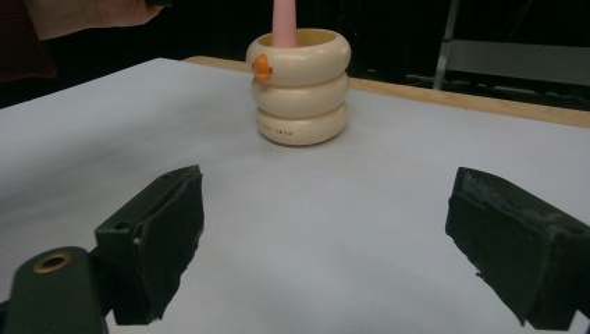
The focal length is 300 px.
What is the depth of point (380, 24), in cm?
166.7
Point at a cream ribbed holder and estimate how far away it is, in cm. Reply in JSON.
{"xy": [299, 81], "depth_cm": 27.3}
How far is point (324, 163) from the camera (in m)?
0.290
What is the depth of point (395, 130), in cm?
33.3
